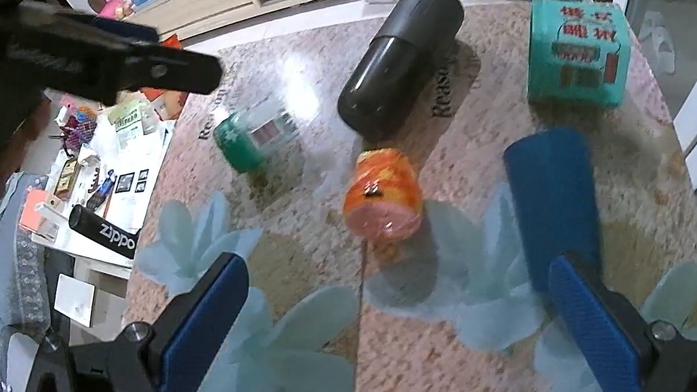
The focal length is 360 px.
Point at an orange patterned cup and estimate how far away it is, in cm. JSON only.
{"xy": [386, 192], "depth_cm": 26.5}
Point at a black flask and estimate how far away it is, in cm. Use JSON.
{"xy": [401, 63], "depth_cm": 33.3}
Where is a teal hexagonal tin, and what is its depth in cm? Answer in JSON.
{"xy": [577, 51], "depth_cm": 26.8}
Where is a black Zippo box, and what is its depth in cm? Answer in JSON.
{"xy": [105, 230], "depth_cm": 60.8}
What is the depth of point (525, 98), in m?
0.358
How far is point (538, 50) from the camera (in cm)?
28.0
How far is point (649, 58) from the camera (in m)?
1.188
